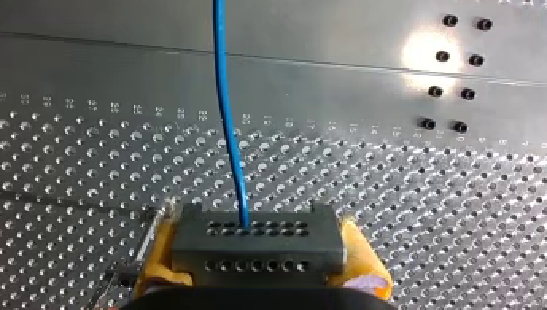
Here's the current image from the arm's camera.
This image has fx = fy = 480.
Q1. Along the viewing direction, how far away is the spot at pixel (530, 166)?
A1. 0.468 m

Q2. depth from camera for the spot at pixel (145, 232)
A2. 0.462 m

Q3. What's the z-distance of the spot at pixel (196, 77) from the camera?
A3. 0.427 m

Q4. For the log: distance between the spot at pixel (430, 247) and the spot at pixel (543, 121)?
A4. 0.156 m

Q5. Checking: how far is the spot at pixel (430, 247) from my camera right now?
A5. 0.486 m

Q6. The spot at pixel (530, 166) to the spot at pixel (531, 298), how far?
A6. 0.147 m

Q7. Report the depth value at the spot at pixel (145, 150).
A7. 0.443 m

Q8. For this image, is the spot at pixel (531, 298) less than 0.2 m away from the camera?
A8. no

